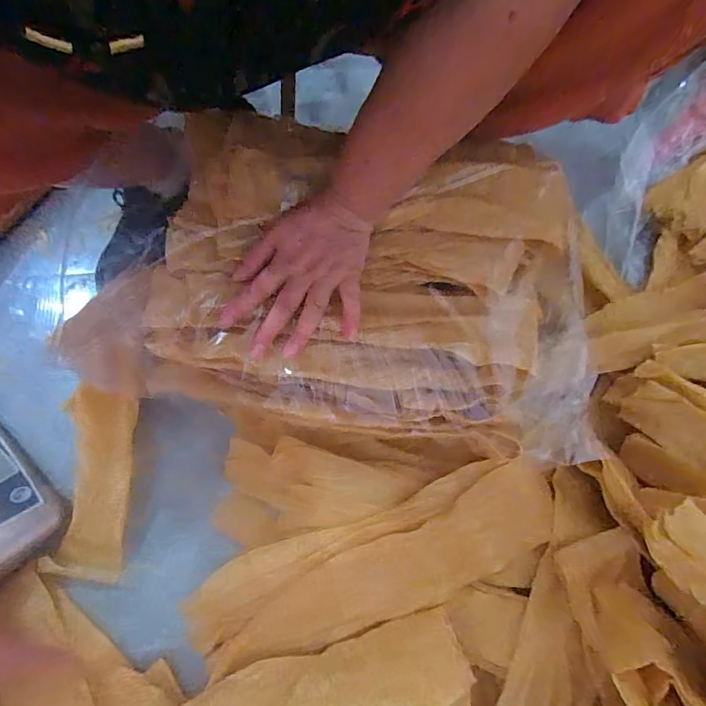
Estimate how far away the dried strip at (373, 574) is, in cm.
41.1
